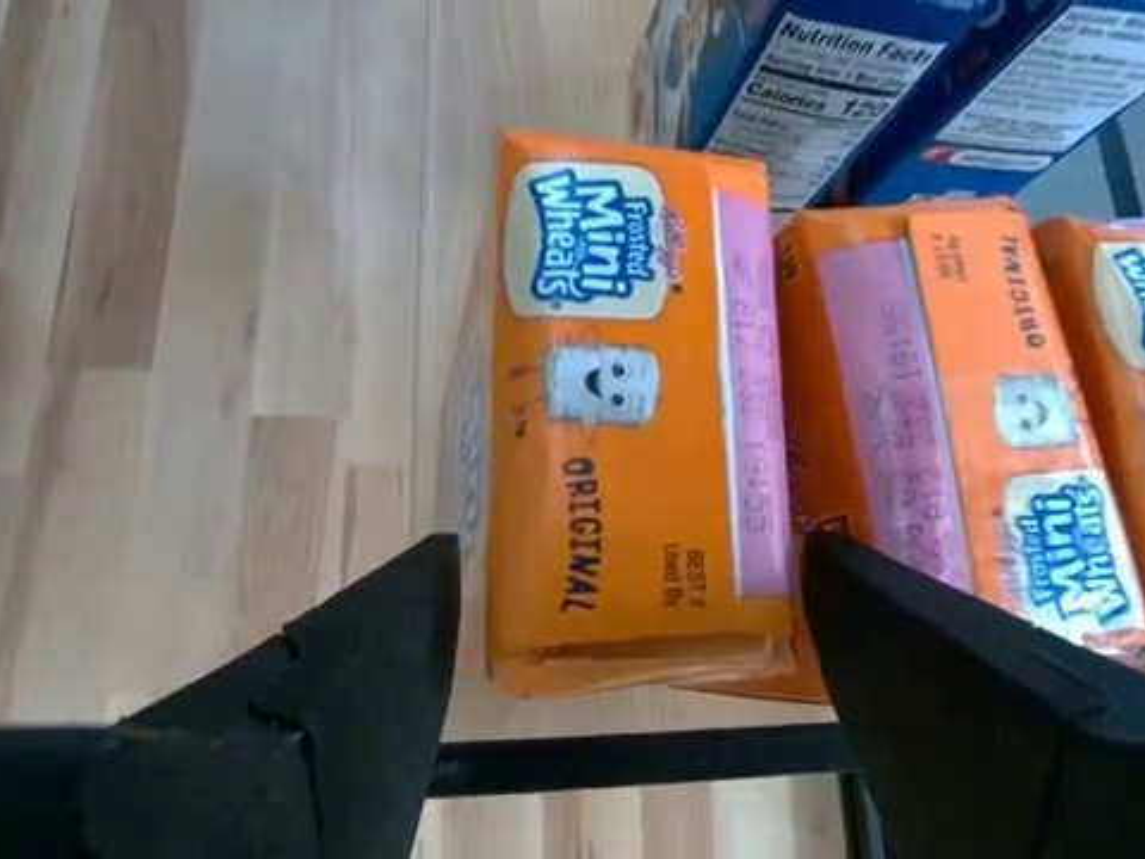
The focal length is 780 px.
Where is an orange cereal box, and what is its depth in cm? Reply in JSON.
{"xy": [614, 485], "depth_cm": 9.4}
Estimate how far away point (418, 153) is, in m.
0.405
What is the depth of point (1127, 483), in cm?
11.9
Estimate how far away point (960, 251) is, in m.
0.129
